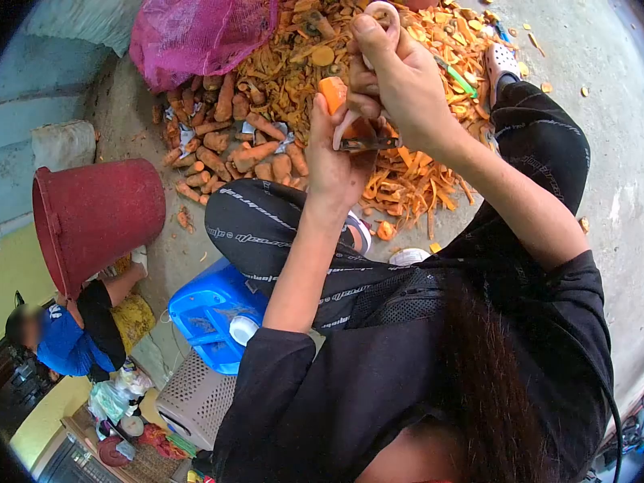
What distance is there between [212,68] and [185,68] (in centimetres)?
9.7

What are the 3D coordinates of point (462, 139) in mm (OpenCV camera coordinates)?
(111, -82, 162)

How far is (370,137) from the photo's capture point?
0.216 meters

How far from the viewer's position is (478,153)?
0.163 m

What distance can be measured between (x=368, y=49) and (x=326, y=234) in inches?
7.41

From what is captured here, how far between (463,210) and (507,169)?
19.70 inches

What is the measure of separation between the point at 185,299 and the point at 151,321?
98.0cm

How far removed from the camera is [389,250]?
702mm

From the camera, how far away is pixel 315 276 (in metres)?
0.297

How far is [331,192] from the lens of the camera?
9.26 inches

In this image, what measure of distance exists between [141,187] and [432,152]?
3.058ft

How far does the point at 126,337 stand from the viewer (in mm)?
900

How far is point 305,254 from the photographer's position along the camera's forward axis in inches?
10.78

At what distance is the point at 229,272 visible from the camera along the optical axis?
48.2cm

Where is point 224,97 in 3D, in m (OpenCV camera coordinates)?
(-0.284, -0.410, 0.583)

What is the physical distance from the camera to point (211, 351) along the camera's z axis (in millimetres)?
566

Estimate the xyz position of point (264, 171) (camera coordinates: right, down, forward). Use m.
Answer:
(-0.164, -0.195, 0.665)
